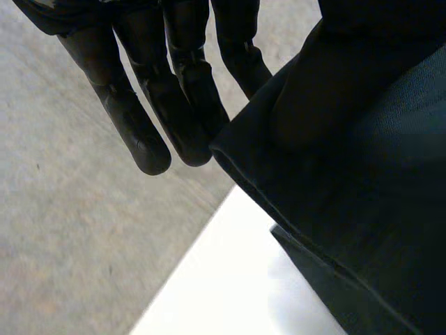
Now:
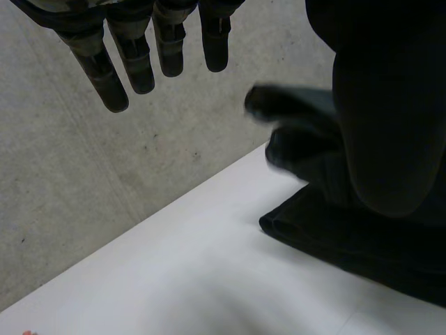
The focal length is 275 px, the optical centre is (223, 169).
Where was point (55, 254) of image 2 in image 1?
[146, 274]
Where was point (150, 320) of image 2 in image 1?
[299, 318]
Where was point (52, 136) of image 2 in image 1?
[94, 156]
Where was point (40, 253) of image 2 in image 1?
[132, 278]
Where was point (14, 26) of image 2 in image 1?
[12, 57]
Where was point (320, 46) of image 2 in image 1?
out of view
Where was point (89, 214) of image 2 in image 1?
[162, 222]
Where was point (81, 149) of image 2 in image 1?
[127, 159]
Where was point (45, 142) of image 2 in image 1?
[90, 165]
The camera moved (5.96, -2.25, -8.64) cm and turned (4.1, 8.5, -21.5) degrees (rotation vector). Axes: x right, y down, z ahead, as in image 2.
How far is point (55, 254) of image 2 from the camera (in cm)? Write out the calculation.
Same point in image 1: (146, 274)
Lens distortion: small
With the camera's turn undone = (146, 274) rotated by (-4.1, -8.5, 21.5) degrees = (57, 257)
Shift in y = 257 - 254 = 3 px, too small to triangulate
Depth ≈ 57.3 cm
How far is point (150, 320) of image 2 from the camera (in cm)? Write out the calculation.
Same point in image 1: (299, 318)
Lens distortion: small
With the camera's turn undone = (299, 318) rotated by (-4.1, -8.5, 21.5) degrees = (195, 352)
Shift in x = 195 - 150 = 45 px
Pixels from centre = 195 - 223 = -28 px
Depth = (focal length × move right - pixels from centre × move ahead) / shift = (275 × 5.96 - (-28) × (-8.64)) / 45 = (1639 - 241.92) / 45 = 1397.08 / 45 = 31.0 cm
